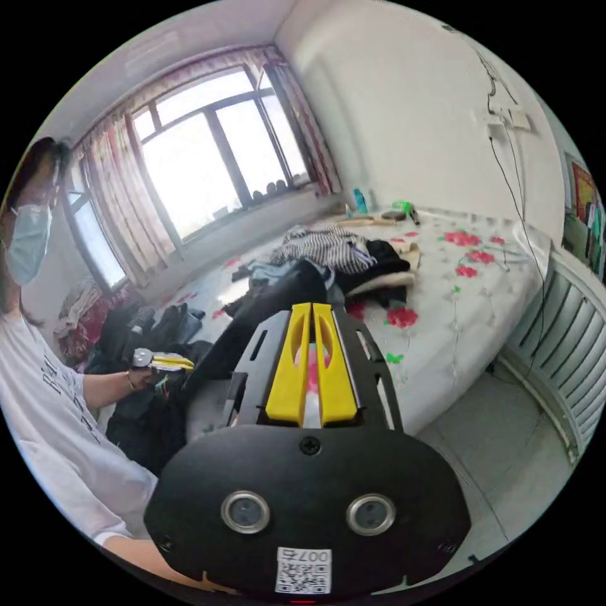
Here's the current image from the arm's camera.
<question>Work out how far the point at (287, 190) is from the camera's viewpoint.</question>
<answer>6.2 feet.</answer>
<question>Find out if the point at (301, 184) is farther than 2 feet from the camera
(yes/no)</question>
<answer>Yes.</answer>
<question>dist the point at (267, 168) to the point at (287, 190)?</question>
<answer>1.3 feet.</answer>
